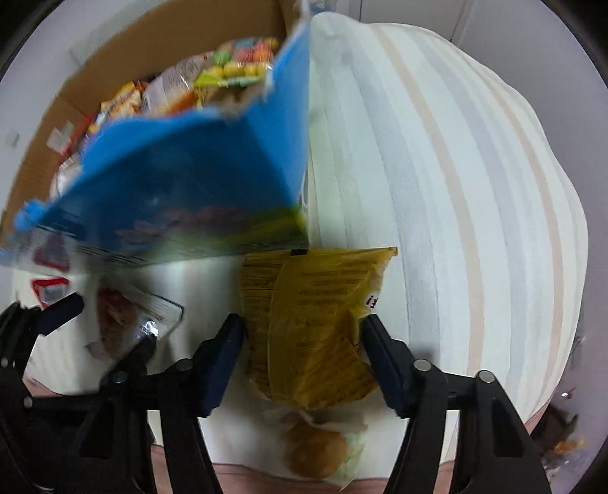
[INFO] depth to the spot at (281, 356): 9.2 centimetres.
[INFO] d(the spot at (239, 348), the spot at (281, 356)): 2.1 centimetres.
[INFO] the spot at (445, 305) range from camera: 10.6 centimetres.
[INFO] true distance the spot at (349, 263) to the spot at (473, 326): 8.6 centimetres.
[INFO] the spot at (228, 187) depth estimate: 6.1 centimetres.
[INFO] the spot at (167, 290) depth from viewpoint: 14.4 centimetres.
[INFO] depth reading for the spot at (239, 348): 9.9 centimetres.
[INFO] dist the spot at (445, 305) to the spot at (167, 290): 17.4 centimetres.
